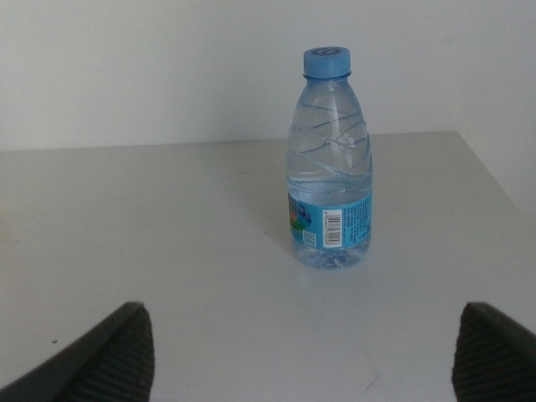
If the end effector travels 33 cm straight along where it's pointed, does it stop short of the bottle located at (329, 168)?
no

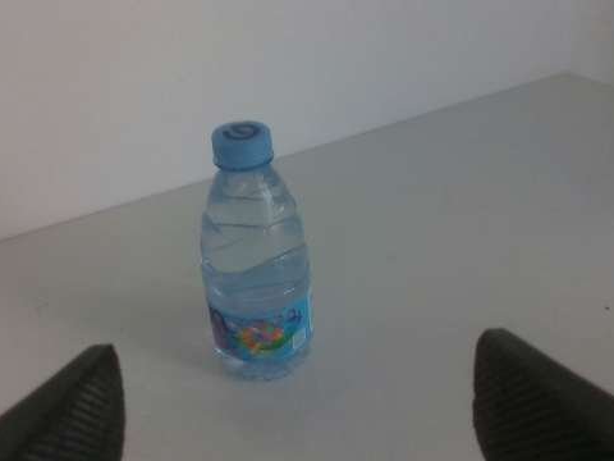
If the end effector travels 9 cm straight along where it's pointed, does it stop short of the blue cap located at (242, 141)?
yes

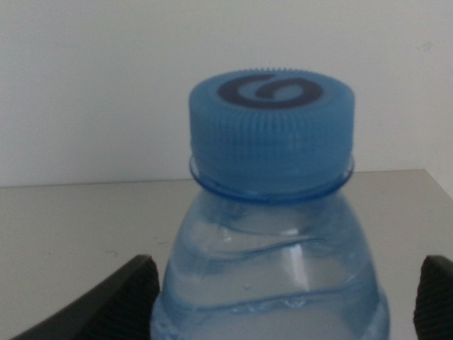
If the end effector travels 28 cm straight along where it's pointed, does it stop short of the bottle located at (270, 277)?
no

